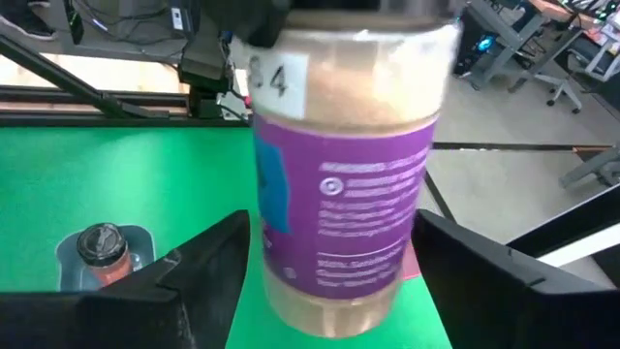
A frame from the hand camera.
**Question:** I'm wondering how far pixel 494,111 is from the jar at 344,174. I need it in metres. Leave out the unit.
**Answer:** 3.570

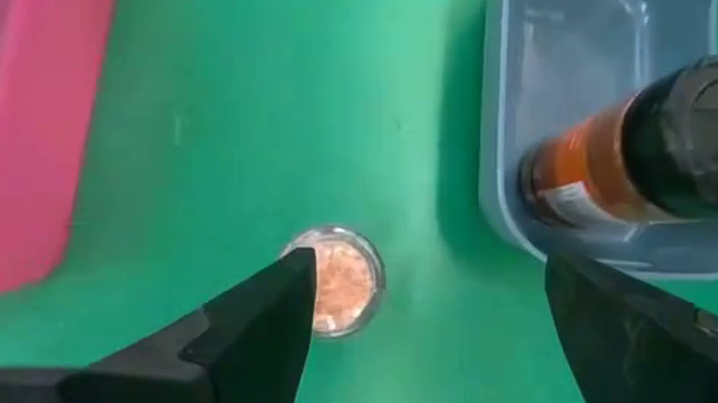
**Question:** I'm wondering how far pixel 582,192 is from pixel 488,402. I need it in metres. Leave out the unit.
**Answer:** 0.115

